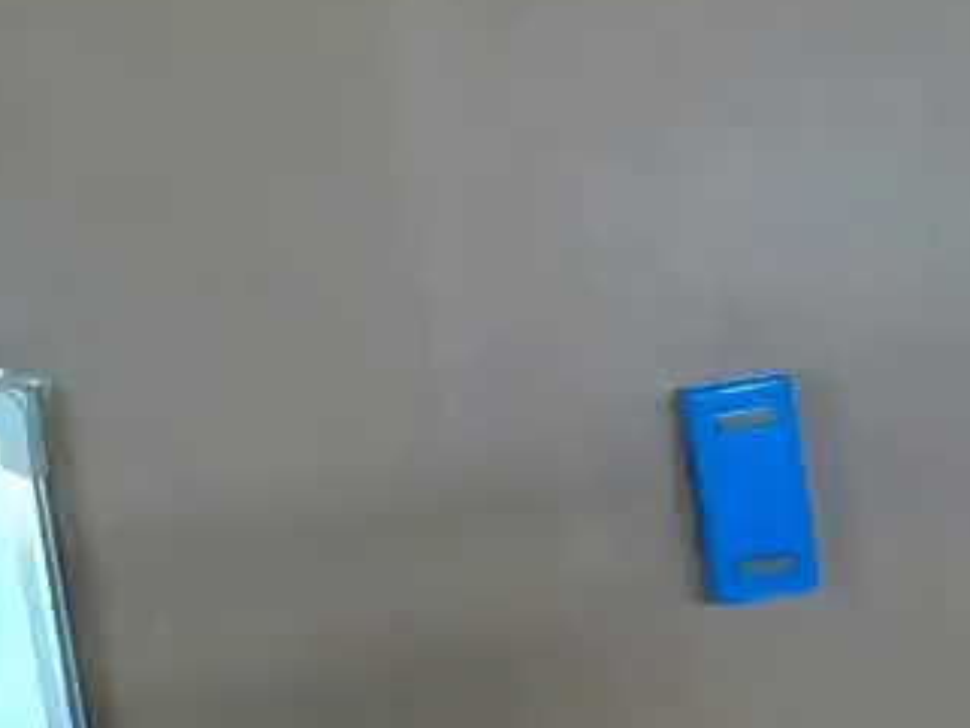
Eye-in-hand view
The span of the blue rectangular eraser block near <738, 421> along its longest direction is 10.9 cm.
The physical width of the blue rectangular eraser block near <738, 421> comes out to 5.4 cm.
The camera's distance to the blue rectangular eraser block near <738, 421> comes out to 56.5 cm.
